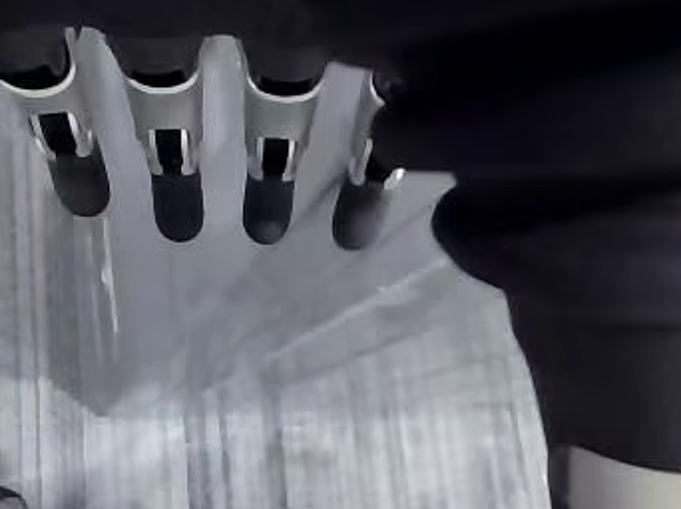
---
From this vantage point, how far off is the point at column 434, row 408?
65.4 centimeters
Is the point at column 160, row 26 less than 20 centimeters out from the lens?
yes
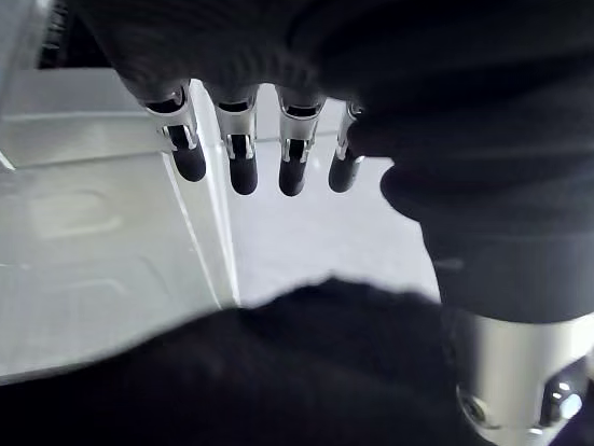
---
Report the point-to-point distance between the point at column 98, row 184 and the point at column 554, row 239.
28.3 centimeters
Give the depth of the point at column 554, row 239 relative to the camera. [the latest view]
4.9 centimeters
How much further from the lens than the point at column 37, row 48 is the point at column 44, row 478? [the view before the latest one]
38.9 centimeters
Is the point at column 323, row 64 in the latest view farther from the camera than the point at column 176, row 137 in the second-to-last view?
no
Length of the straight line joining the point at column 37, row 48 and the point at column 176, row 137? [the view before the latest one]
4.5 centimeters
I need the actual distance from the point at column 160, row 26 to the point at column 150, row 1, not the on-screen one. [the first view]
0.5 centimeters
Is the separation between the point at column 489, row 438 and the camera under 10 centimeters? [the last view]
yes
